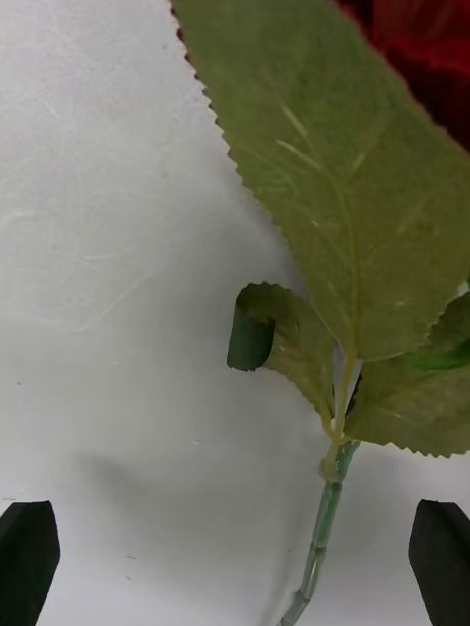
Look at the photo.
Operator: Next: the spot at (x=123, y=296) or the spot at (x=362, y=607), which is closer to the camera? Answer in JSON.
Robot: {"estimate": "spot at (x=123, y=296)"}
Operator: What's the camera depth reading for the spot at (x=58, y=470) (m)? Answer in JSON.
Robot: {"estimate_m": 0.141}
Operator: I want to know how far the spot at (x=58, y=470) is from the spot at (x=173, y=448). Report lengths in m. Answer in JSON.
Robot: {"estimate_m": 0.043}
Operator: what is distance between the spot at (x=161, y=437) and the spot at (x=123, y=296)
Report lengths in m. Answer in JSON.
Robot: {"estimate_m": 0.053}
